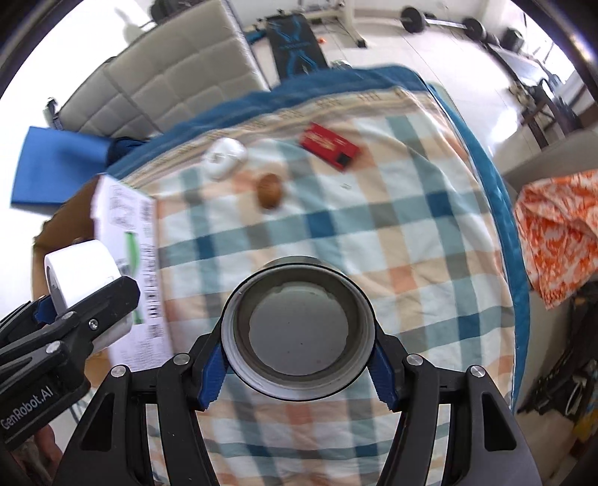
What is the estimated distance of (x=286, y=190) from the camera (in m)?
0.253

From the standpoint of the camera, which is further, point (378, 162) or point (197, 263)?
point (197, 263)

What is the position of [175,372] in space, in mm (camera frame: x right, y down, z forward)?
(-43, 42, 66)

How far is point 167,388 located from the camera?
5.7cm

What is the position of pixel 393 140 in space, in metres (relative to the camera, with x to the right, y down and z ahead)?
(0.112, -0.131, 0.226)

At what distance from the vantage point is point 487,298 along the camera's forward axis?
195mm

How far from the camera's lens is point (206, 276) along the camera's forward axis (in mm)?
261

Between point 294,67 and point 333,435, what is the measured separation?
1.438m

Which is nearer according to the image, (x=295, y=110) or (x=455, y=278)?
(x=455, y=278)

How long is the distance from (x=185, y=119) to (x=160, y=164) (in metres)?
0.475

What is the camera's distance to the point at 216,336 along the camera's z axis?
9.2 centimetres

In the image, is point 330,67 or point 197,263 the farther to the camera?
point 330,67

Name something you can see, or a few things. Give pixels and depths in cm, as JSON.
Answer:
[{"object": "gold-banded round tin", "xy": [298, 333], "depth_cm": 9.3}]

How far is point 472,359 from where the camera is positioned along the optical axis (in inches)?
7.52

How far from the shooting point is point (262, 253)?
253mm

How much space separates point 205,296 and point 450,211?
0.989 feet

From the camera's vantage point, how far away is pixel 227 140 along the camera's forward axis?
0.259m
